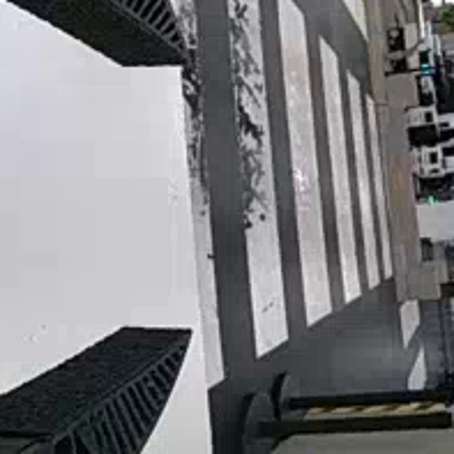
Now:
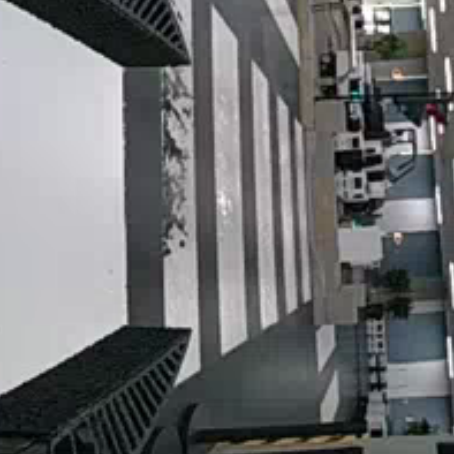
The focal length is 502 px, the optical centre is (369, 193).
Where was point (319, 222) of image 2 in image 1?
[396, 198]
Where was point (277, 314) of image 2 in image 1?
[360, 289]
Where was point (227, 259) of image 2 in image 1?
[307, 233]
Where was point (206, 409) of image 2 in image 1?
[295, 378]
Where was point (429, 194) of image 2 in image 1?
out of view
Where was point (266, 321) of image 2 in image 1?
[349, 295]
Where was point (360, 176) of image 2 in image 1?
[435, 151]
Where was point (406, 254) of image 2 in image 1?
out of view
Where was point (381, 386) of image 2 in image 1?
out of view
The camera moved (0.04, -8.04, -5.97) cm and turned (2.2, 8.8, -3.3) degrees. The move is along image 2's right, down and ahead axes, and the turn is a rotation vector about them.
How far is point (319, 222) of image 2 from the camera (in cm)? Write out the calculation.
Match in image 1: (396, 198)
Lens distortion: small
With the camera's turn undone = (396, 198) rotated by (-2.2, -8.8, 3.3) degrees = (318, 217)
Disparity in y = 217 - 222 = -5 px, too small to triangulate
Depth by eye ~ 724.0 cm
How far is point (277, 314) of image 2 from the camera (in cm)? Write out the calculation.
Match in image 1: (360, 289)
Lens distortion: small
With the camera's turn undone = (360, 289) rotated by (-2.2, -8.8, 3.3) degrees = (275, 308)
Disparity in y = 308 - 314 = -6 px, too small to triangulate
Depth by eye ~ 453.4 cm
